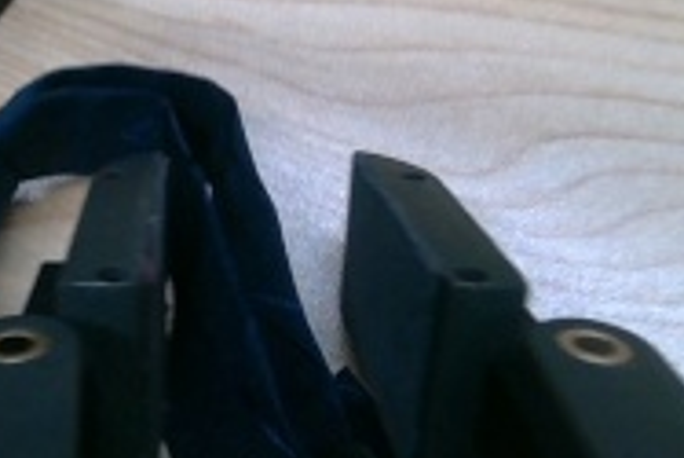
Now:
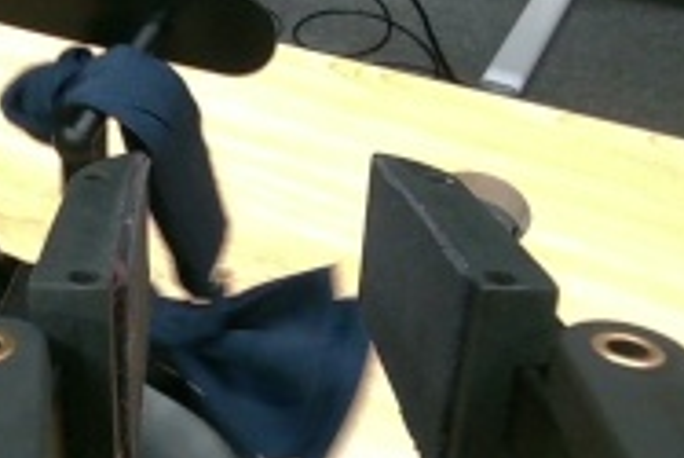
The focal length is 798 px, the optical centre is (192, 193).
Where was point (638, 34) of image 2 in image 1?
out of view
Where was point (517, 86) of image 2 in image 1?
out of view
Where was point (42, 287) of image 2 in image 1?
on the gripper
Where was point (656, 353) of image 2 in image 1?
on the gripper
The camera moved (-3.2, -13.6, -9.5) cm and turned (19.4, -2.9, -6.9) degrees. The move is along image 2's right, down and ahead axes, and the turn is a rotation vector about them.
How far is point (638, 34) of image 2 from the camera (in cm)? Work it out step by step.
Same point in image 1: out of view, so can't triangulate
Depth ≈ 147.2 cm
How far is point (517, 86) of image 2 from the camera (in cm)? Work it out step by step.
Same point in image 1: out of view, so can't triangulate
Depth ≈ 135.8 cm
